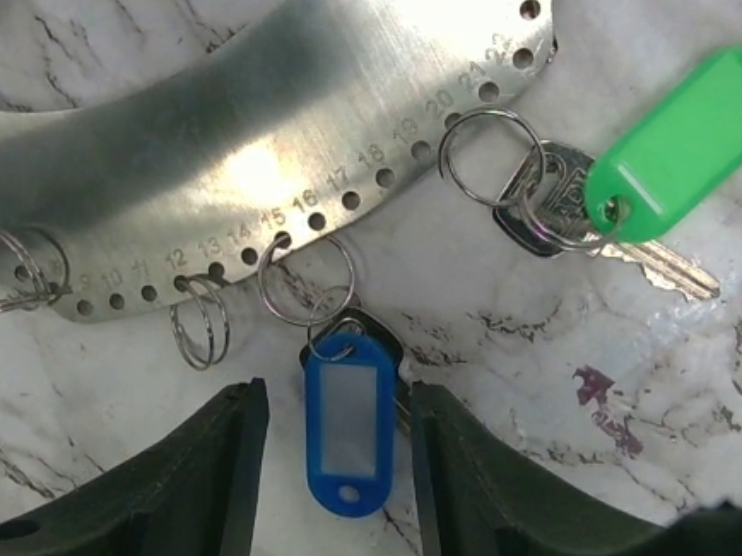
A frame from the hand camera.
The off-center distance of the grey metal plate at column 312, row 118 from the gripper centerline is 0.5 centimetres left.
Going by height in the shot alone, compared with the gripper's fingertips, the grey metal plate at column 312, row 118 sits higher.
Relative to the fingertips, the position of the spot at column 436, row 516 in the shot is lower.
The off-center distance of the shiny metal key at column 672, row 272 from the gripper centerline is 7.6 centimetres right.
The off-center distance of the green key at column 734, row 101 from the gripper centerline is 8.4 centimetres right.
